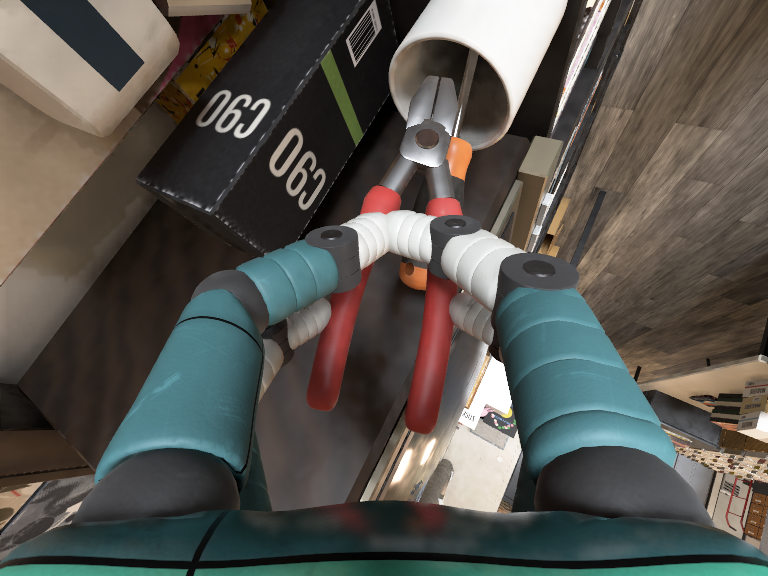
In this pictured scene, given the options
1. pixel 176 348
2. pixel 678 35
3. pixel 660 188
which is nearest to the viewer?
pixel 176 348

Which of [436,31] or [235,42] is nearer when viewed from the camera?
[436,31]

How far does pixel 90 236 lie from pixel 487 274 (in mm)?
446

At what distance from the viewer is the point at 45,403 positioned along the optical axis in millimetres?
318

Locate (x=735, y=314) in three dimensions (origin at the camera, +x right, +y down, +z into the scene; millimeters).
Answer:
(2644, 199, 2526)

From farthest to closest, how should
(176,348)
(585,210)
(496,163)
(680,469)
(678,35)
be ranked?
(680,469), (585,210), (678,35), (496,163), (176,348)

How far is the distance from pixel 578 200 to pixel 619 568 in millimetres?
2655

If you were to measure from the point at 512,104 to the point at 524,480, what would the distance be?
0.591 ft

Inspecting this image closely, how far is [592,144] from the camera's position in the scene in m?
1.841

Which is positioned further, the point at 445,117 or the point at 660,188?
the point at 660,188

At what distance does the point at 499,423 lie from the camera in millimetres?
7807

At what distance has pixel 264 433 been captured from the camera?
0.840 ft

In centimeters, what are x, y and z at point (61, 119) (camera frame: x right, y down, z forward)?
(-18.5, -9.7, 19.3)

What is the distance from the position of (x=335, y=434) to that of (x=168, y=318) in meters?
0.201

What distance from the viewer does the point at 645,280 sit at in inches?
105.84

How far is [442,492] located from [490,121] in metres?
6.395

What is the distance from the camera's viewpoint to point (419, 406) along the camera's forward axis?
0.129 meters

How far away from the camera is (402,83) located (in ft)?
0.713

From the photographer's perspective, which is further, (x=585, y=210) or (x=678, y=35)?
(x=585, y=210)

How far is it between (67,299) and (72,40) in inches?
12.65

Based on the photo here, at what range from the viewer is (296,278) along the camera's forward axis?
8.8 cm

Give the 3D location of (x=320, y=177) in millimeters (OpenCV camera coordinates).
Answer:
(-51, -89, 270)

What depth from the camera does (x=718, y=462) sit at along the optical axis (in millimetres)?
2863
